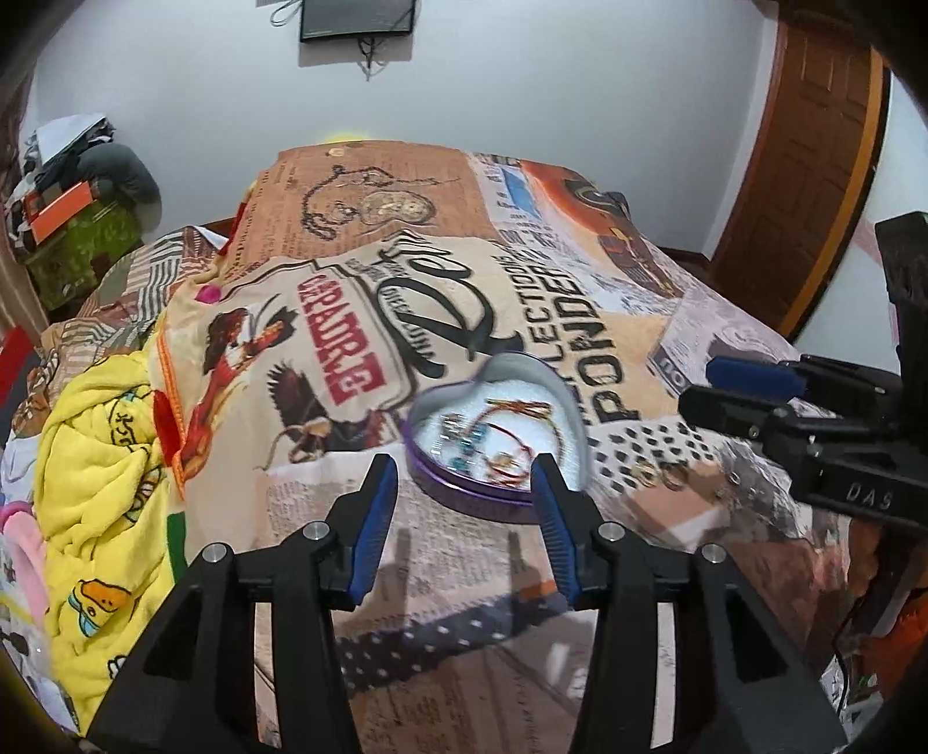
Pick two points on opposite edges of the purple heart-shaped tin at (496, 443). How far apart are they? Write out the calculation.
Actual size ≈ 8.9 cm
Opposite edges: (465, 381), (536, 522)
Size in the image = sqrt((536 - 465)^2 + (522 - 381)^2) = 158 px
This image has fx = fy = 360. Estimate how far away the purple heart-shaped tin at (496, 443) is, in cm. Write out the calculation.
Depth = focal length * actual size / size in the image = 360 * 8.9 / 158 = 20.3 cm
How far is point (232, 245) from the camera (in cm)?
40.8
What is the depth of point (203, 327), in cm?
31.9
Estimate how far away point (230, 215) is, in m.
1.16
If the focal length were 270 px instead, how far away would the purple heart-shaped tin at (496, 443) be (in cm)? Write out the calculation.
Depth = focal length * actual size / size in the image = 270 * 8.9 / 158 = 15.2 cm
